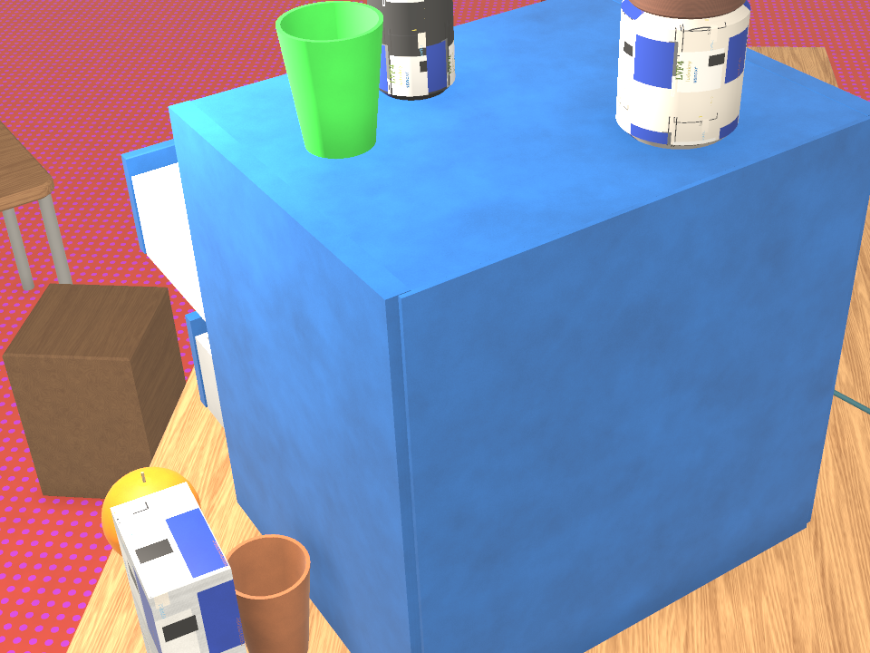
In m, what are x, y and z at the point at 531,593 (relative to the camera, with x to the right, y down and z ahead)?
(0.069, 0.191, 0.902)

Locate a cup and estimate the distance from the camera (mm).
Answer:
(333, 74), 793 mm

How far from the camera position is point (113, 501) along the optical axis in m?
1.04

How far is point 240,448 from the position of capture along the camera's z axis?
1061mm

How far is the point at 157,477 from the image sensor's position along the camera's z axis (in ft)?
3.45

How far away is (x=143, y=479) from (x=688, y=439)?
0.45 meters

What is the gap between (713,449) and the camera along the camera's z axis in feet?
3.09

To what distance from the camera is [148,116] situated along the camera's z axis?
3.90 metres

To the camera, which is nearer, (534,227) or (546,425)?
(534,227)

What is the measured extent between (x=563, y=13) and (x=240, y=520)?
0.52m

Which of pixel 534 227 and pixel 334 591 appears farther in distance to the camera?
pixel 334 591

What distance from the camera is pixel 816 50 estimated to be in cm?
189.3

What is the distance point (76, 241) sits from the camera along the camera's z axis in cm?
330.1

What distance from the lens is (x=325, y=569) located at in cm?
96.8

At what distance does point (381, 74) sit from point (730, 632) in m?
0.51

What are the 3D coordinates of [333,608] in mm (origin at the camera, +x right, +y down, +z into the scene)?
(-79, 220, 986)

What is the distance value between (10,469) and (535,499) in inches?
77.31

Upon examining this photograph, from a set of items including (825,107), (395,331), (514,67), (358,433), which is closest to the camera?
(395,331)
